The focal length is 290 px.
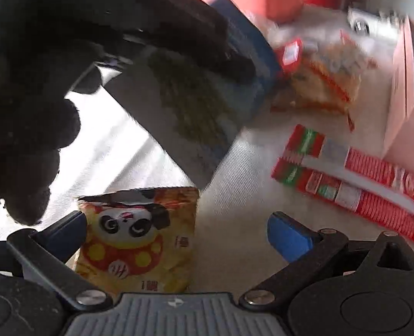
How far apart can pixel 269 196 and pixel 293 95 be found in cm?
10.3

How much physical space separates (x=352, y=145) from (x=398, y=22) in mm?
266

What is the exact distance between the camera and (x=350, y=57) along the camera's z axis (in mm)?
239

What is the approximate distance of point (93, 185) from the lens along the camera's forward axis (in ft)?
0.697

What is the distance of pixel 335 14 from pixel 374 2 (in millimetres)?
1040

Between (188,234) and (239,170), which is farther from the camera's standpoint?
(239,170)

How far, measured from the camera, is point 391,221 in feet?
0.584

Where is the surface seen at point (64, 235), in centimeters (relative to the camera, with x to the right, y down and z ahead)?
(-5.3, 2.6, 9.6)

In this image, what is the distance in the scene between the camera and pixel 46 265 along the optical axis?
65 millimetres

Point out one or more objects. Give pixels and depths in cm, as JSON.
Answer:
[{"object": "yellow panda packet", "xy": [140, 240], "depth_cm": 11.7}]

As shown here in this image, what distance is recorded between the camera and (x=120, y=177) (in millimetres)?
216

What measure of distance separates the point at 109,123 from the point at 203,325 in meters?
0.234

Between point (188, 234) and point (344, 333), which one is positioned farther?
point (188, 234)

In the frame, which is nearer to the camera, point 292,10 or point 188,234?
point 188,234

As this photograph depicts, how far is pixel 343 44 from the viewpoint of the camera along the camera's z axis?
0.251 meters

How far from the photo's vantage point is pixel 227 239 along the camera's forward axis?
7.20 inches

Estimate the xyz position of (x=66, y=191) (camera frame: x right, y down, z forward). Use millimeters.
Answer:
(-111, 20, 208)

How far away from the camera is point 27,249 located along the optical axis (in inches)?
2.76
